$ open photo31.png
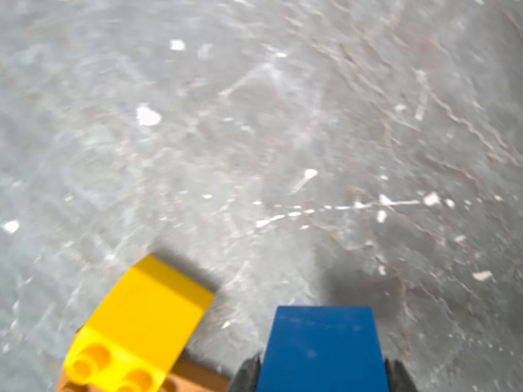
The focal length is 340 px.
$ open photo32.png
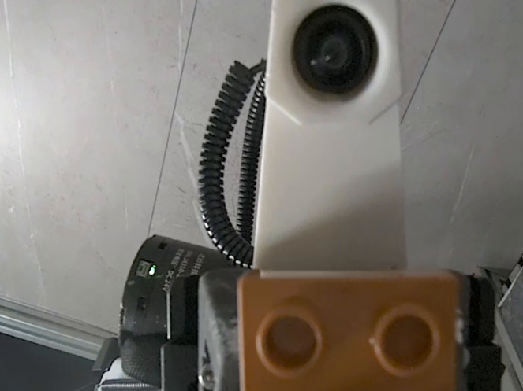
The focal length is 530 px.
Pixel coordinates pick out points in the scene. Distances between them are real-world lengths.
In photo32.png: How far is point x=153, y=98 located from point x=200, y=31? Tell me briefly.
It comes to 3.6 inches.

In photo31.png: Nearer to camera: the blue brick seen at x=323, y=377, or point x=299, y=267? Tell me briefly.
the blue brick seen at x=323, y=377

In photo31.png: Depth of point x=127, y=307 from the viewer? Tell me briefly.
Somewhere near 5.4 inches.

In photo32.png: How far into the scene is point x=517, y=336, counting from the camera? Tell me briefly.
Looks like 20.9 inches.

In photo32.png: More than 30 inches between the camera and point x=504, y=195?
no

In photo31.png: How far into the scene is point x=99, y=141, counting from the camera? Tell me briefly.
It's about 5.8 inches away.

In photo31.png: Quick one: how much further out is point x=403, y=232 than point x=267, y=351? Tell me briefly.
Approximately 1.5 inches.

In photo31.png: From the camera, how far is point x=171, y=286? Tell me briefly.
Approximately 5.6 inches.

